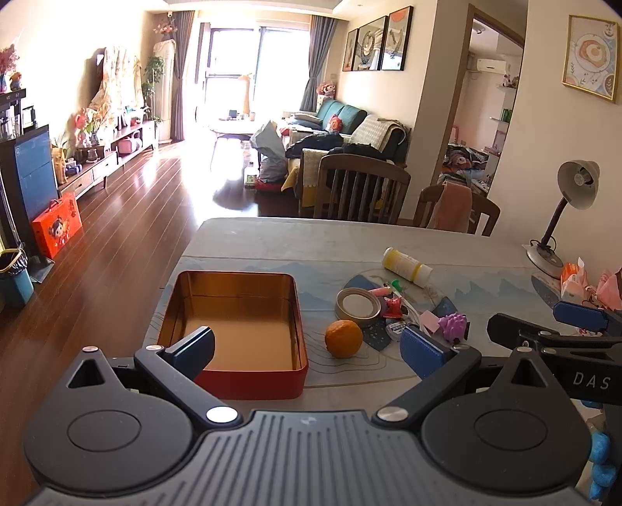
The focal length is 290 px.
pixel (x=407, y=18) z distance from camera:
5.9 feet
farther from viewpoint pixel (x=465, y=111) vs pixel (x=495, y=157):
pixel (x=465, y=111)
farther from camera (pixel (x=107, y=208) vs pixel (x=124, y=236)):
pixel (x=107, y=208)
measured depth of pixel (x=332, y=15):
10.4 feet
